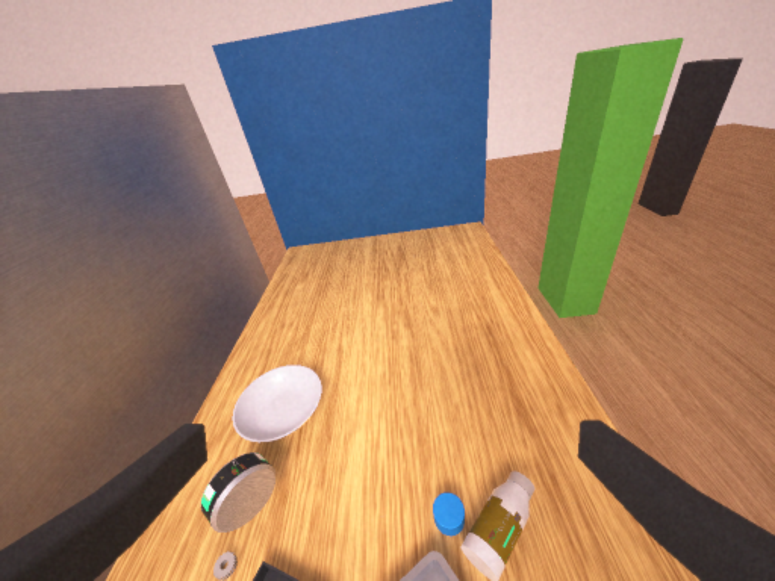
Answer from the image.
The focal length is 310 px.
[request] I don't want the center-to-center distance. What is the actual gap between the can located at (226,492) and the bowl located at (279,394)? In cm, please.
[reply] 2.9 cm
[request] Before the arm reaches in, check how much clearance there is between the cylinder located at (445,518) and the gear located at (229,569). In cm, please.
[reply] 24.1 cm
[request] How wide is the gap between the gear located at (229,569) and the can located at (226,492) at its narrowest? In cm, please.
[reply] 2.0 cm
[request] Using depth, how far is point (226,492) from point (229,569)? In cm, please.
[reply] 9.0 cm
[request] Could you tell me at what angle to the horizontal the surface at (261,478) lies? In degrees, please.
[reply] 90°
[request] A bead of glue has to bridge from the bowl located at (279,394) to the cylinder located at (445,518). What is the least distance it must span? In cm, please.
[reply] 21.7 cm
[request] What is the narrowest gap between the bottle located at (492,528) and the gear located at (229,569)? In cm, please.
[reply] 26.5 cm
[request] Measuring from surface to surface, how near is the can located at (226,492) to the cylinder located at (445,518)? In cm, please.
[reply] 21.0 cm
